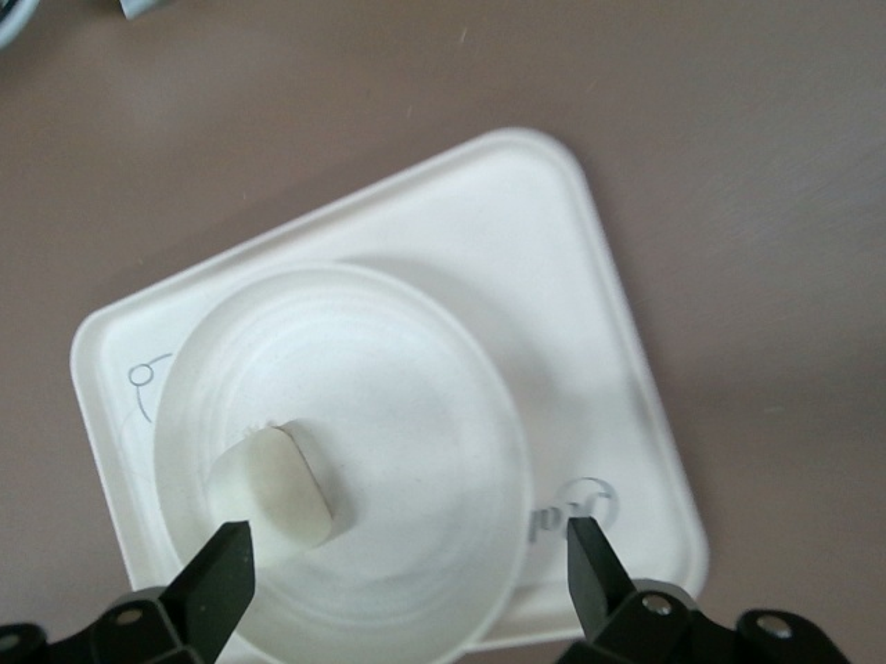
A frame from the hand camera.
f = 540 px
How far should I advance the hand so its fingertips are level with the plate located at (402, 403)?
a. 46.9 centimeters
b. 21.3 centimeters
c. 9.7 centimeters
c
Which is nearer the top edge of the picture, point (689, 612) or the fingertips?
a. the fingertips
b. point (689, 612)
a
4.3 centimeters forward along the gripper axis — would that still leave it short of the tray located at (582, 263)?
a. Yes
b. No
a
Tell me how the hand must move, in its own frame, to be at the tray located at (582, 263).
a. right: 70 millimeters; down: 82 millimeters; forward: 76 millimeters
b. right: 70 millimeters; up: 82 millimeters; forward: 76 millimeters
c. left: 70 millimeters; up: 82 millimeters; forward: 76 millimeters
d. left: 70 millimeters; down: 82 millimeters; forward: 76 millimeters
b
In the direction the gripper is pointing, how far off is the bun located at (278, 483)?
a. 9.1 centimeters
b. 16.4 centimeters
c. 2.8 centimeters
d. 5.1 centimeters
a
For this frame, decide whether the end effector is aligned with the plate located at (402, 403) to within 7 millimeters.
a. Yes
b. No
b
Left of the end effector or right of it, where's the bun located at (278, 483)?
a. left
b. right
a
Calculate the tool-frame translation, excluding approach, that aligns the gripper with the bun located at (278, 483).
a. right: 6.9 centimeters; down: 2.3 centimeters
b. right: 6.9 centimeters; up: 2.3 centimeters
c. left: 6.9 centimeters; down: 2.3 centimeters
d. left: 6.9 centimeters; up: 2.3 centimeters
c
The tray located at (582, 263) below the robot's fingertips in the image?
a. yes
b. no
b
